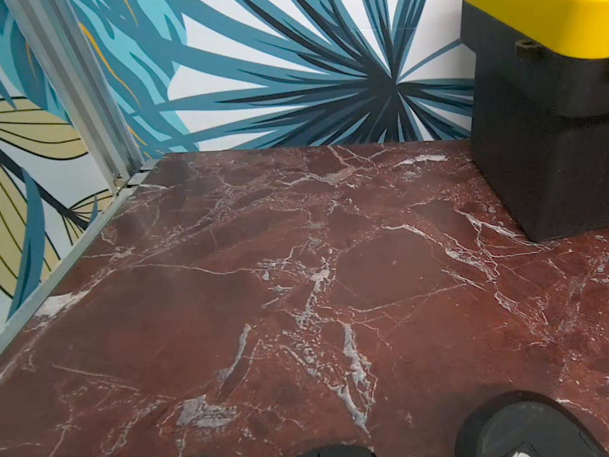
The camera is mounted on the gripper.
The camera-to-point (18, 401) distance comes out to 25.4 centimetres.
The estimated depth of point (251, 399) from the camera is 21.9 centimetres.
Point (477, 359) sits 20.3 centimetres from the camera.
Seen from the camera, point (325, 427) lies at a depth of 19.6 centimetres.
